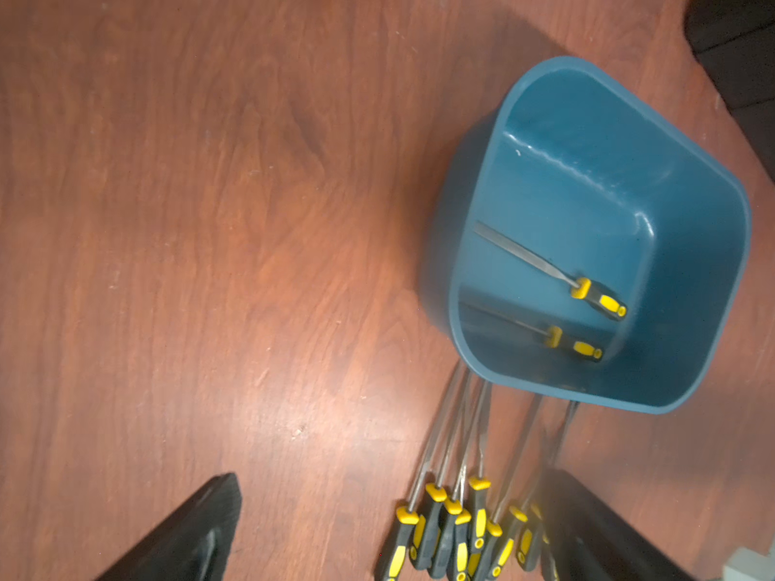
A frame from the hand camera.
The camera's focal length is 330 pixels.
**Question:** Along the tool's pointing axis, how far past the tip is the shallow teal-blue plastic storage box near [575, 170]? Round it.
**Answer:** Approx. 0.21 meters.

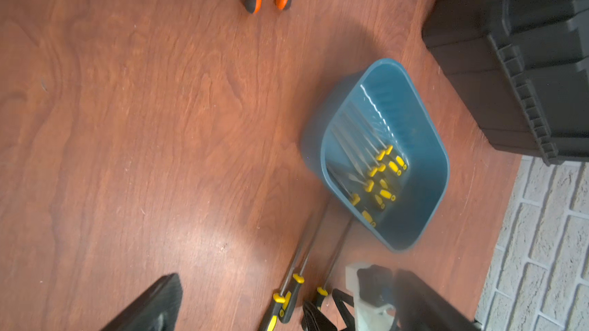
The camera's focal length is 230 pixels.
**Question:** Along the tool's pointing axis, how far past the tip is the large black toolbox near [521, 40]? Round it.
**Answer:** Approx. 0.26 meters.

